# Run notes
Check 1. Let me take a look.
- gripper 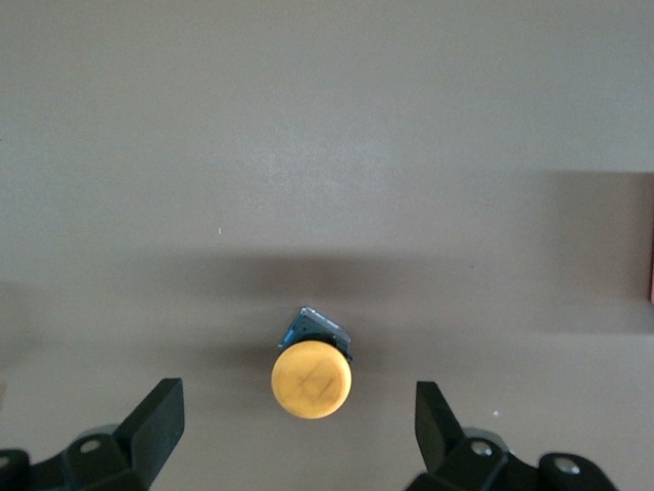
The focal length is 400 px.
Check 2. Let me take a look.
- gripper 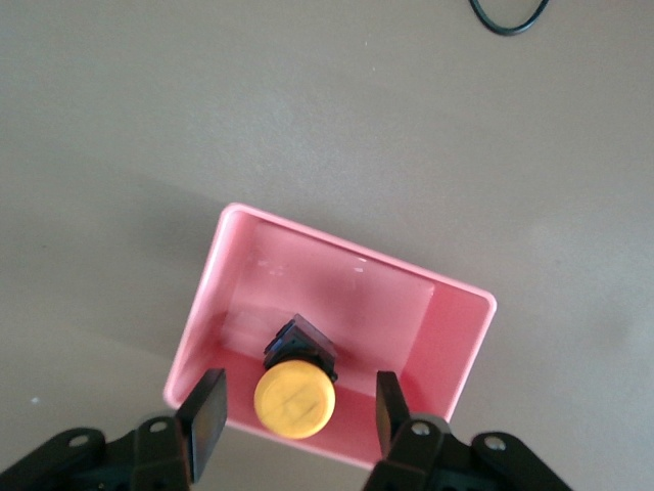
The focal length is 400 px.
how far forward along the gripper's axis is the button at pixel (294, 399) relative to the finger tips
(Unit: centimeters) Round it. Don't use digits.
Two centimetres.
